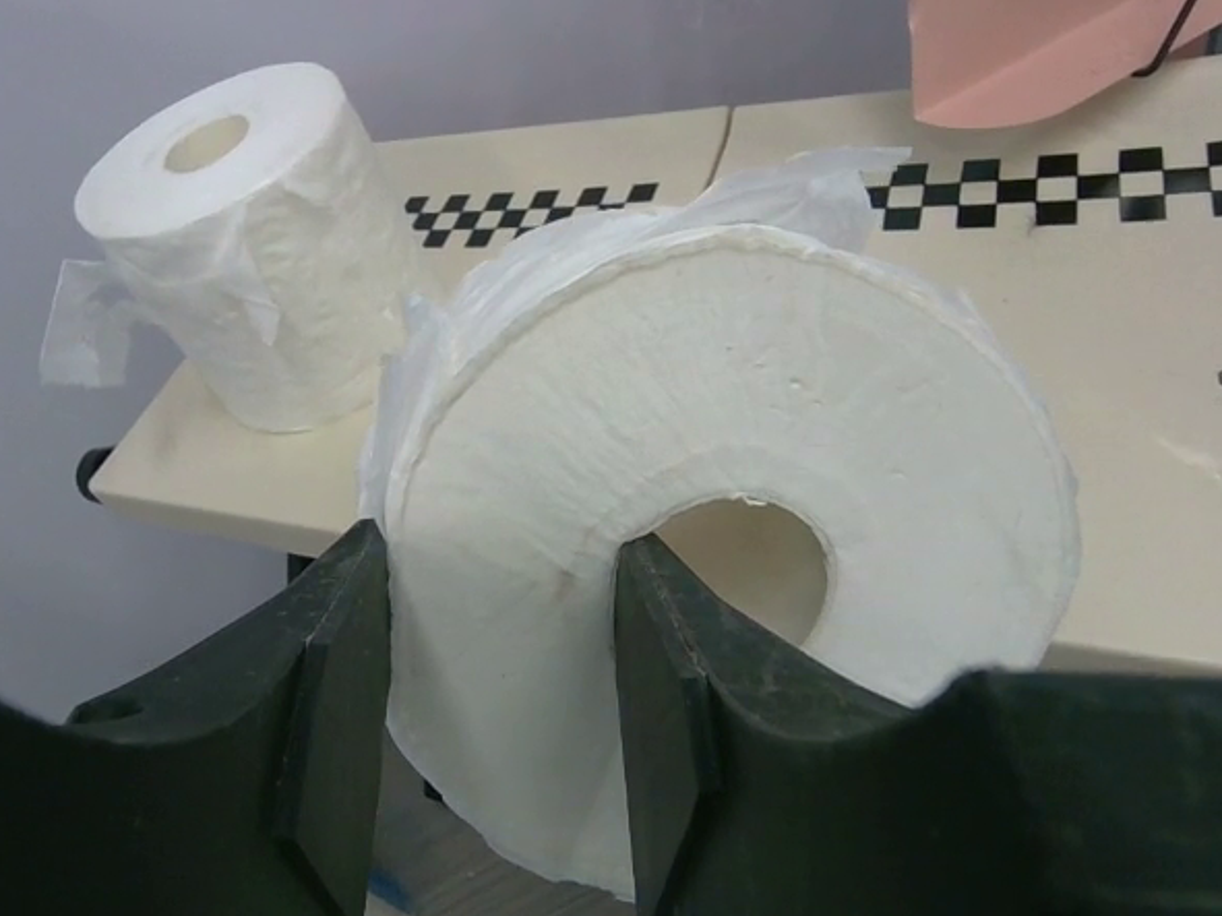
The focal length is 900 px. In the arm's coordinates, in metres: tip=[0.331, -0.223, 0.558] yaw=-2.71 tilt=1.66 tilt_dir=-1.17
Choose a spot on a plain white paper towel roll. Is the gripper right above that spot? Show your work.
Plain white paper towel roll: pixel (240, 207)
Spot straight below the gripper: (498, 538)
Gap right in the image ~ -0.096 m
Gap up in the image ~ 0.167 m
Image right, in the arm's axes = (cos(yaw), sin(yaw)) = (cos(-2.71), sin(-2.71)) = (-0.908, -0.418)
Image up, in the arm's axes = (-sin(yaw), cos(yaw)) = (0.418, -0.908)
Move = gap right * image right + gap up * image up = -0.096 * (-0.908, -0.418) + 0.167 * (0.418, -0.908) = (0.157, -0.112) m
Target = tip + move = (0.331, -0.223) + (0.157, -0.112) = (0.488, -0.335) m
Length of the move = sqrt(0.157**2 + (-0.112)**2) = 0.193 m
Lined up (within 0.02 m)? 0.193 >= 0.02, so no
